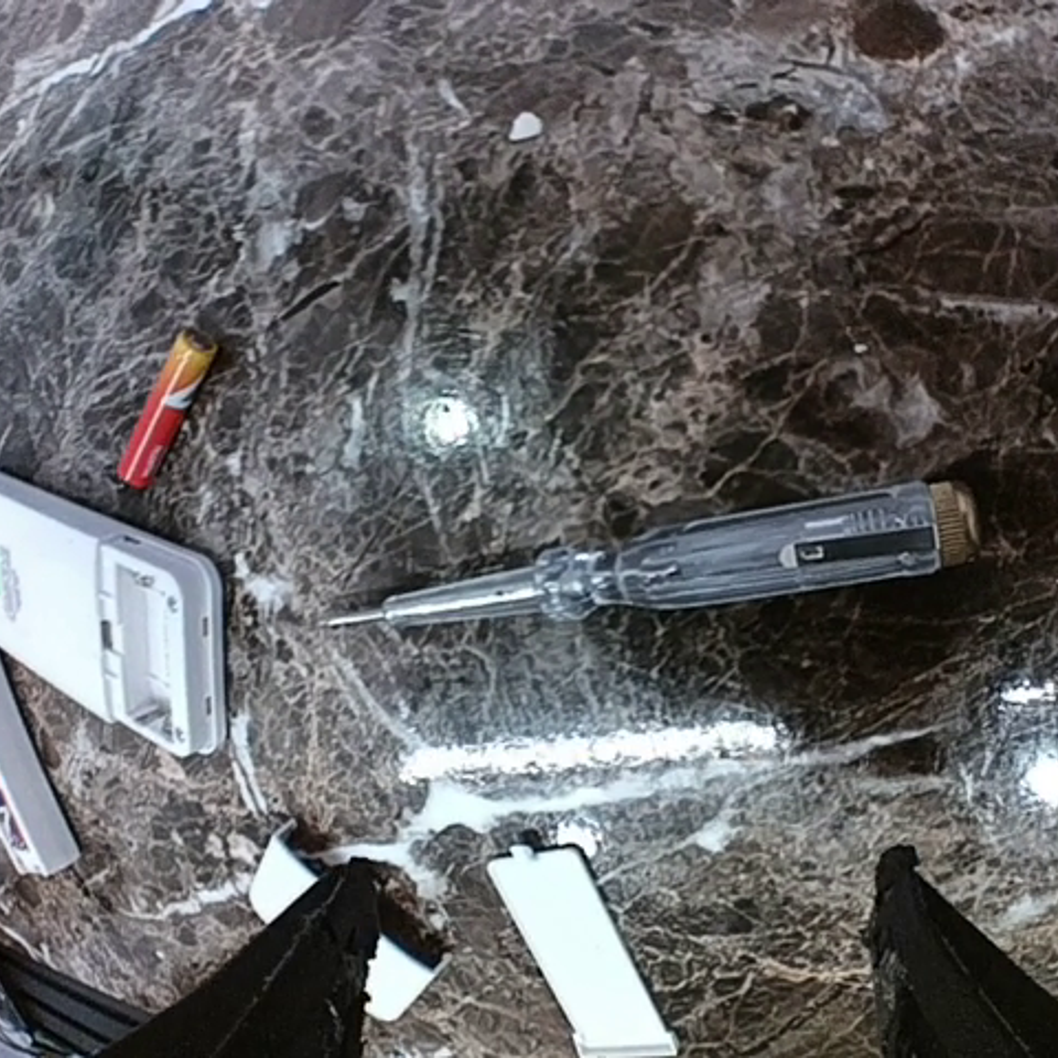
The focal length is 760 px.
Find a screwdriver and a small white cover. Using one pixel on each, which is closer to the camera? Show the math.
Screwdriver: pixel (898, 530), depth: about 10.6 cm
Small white cover: pixel (549, 893), depth: about 15.2 cm
Depths: 10.6 < 15.2
Closer: screwdriver
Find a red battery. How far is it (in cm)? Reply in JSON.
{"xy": [192, 351], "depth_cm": 14.9}
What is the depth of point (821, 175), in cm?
11.3
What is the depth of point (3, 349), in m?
0.191
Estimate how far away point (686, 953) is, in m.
0.146
